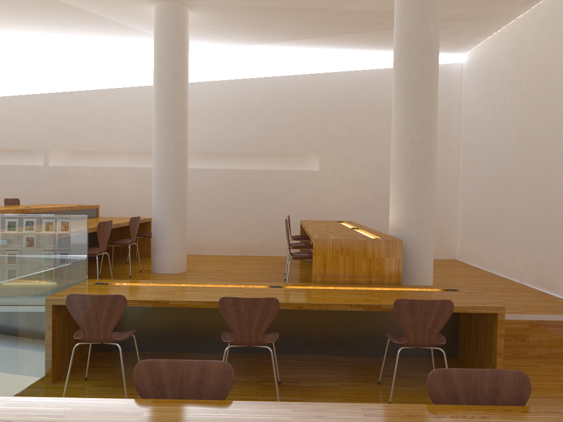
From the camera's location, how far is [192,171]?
25.5 ft

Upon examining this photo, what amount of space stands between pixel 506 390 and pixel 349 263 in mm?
2334

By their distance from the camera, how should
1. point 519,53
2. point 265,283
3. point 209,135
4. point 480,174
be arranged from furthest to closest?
point 209,135
point 480,174
point 519,53
point 265,283

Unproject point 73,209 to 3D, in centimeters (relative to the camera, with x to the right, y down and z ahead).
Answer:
(-271, -3, 638)

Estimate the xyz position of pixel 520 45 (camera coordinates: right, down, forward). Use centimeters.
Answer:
(285, -198, 581)

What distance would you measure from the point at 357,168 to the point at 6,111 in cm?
565

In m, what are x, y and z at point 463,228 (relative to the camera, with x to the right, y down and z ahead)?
(2.81, 0.28, 7.55)

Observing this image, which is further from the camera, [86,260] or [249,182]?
[249,182]

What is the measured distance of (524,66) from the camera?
570 cm

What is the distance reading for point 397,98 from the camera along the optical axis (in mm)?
4635

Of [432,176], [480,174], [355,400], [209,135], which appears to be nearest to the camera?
[355,400]

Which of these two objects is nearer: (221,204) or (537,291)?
(537,291)

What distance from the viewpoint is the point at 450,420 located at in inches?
63.8

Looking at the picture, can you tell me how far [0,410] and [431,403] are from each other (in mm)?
2551

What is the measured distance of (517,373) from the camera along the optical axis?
184 centimetres

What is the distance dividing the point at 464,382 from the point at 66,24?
698 cm

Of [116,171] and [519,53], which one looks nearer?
[519,53]

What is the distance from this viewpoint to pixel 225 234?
307 inches

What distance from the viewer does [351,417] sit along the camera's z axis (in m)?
1.62

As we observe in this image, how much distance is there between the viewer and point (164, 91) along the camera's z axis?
585 cm

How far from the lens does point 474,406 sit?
68.0 inches

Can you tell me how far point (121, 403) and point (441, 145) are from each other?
23.0ft

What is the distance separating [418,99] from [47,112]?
5967mm
